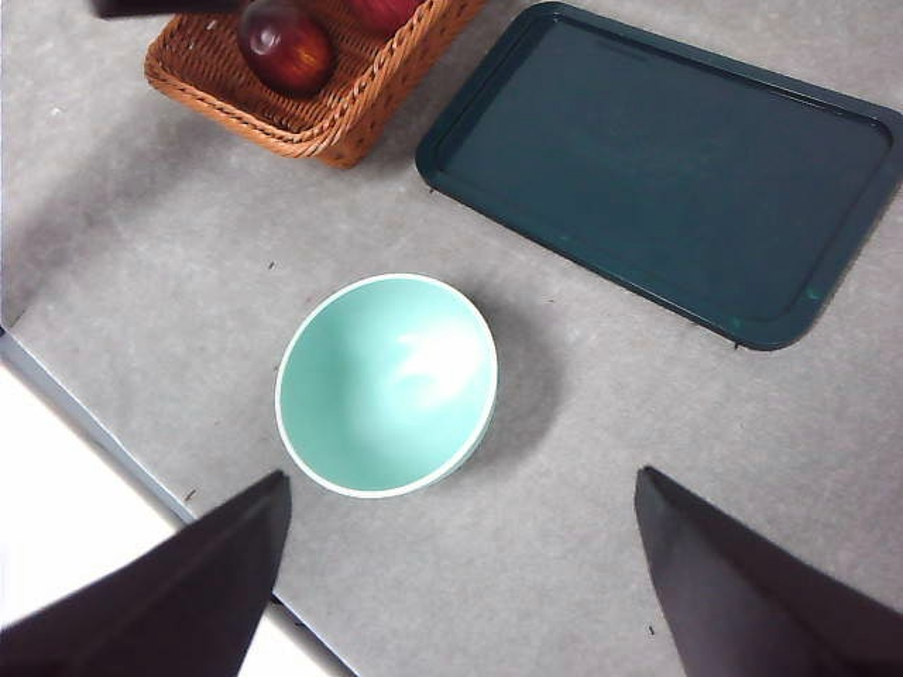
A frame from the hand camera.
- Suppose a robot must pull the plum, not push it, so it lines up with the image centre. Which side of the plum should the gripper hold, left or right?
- right
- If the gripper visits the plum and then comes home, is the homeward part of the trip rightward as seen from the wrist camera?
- yes
